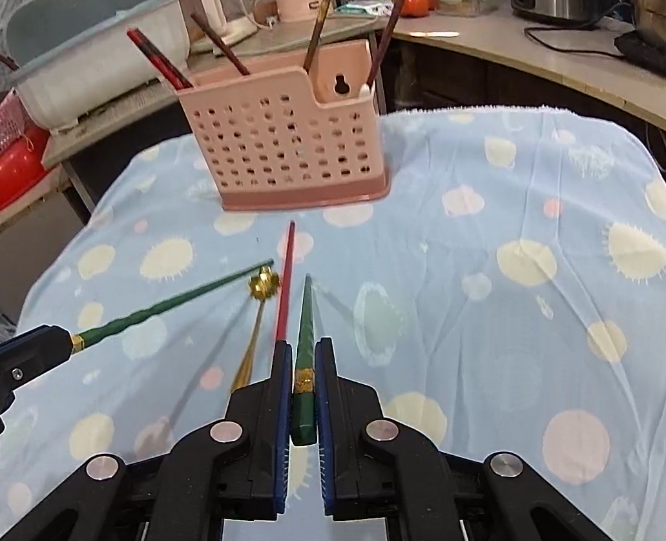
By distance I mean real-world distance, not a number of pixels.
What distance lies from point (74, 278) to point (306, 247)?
0.930 feet

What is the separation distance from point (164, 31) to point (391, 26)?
588 millimetres

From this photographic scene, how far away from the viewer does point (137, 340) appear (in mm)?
323

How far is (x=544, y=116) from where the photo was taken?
0.413 m

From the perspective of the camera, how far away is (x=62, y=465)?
23.7cm

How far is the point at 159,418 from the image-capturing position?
0.869 feet

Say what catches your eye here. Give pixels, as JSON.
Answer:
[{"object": "green chopstick", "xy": [305, 337]}]

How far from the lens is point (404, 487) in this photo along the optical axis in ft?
0.210

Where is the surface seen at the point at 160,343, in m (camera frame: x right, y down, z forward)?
(-0.146, 0.063, 0.317)

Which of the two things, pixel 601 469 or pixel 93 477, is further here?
pixel 601 469

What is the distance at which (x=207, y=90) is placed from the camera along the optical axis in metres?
0.327

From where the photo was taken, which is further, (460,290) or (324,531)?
(460,290)

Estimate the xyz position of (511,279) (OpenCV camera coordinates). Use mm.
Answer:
(139, 8, 290)

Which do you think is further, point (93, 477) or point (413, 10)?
point (413, 10)

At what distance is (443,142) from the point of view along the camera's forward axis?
1.351 feet

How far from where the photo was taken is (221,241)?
0.397 metres

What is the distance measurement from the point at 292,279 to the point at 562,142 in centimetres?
32.3

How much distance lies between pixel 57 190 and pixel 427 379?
31.13 inches
